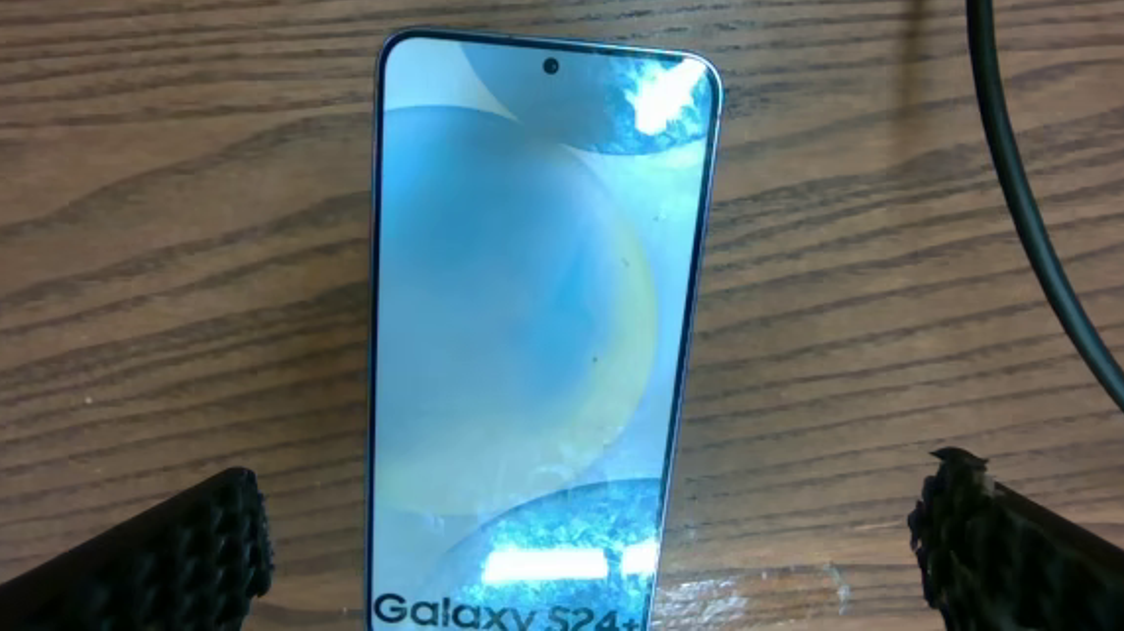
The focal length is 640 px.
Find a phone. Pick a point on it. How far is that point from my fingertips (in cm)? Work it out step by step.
Where the fingertips would meet: at (567, 504), depth ≈ 9.5 cm
Phone: at (547, 136), depth ≈ 14.0 cm
Ahead = object depth − fingertip depth = 14.0 − 9.5 = 4.5 cm
Right of the fingertips ≈ -0.5 cm
Down from the fingertips ≈ -6.5 cm
Straight-line distance = √(ahead² + right² + down²) = √(4.5² + (-0.5)² + (-6.5)²) = 7.9 cm
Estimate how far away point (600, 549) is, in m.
0.164
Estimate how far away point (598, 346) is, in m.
0.151
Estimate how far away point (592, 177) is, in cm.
14.3
